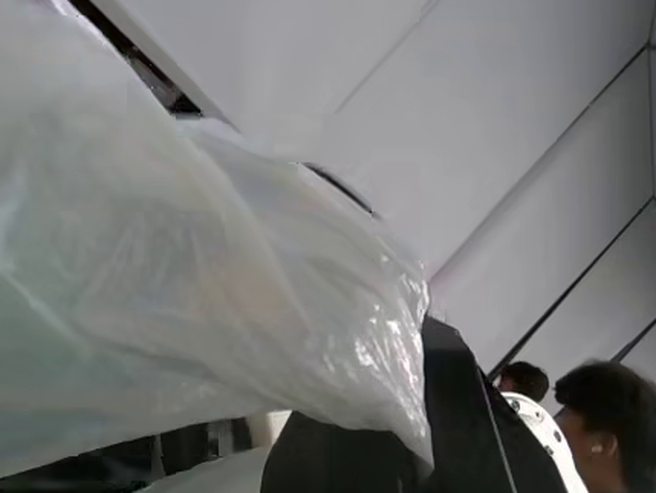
Operator: How much distance separates the camera from the person at [620, 453] (inches)?
Robot: 36.5
Operator: Say which is more distant from the camera: the spot at pixel [286, 447] or the spot at pixel [150, 42].
Robot: spot at pixel [150, 42]
Operator: Give me the direct distance from the spot at pixel [381, 472] to the person at [620, 453]. In inches, please.
Robot: 40.3
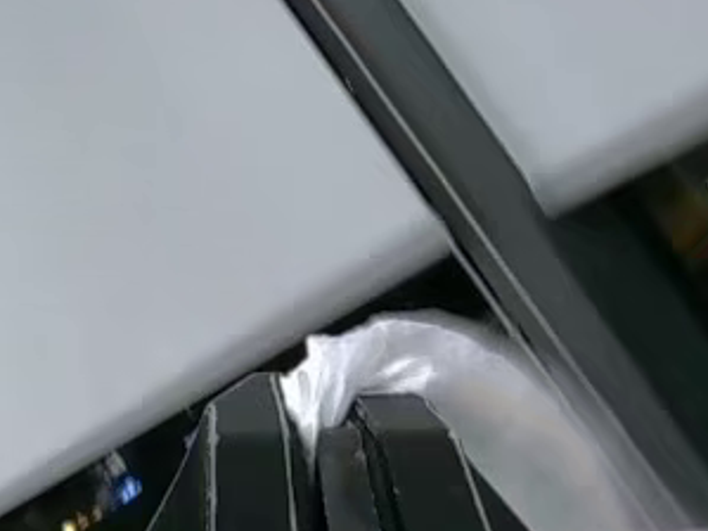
Operator: How much distance separates the camera from the spot at pixel [325, 406] (inches)?
Robot: 3.9
Operator: Say which is more distant from the camera: the dark beam at [408, 131] or the spot at pixel [396, 520].
Robot: dark beam at [408, 131]
Operator: Give me the direct distance from the spot at pixel [562, 432] to the spot at pixel [396, 520]. In inches, please.
Robot: 2.2
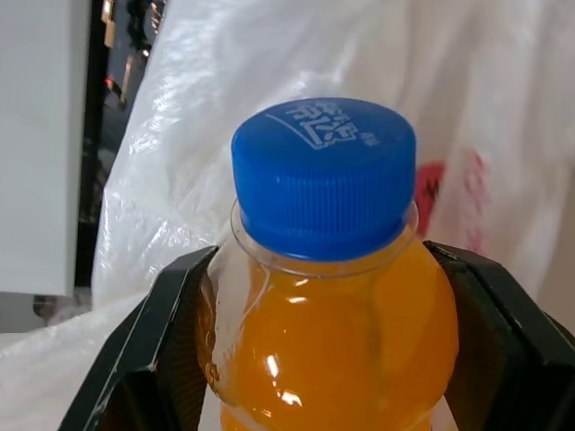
Operator: How much distance separates the camera from the spot at pixel [302, 295] (inches)?
Robot: 2.5
Operator: Give me the direct distance from the orange bottle at [326, 272] to the spot at pixel [234, 330]. In inches, please.
Robot: 0.9
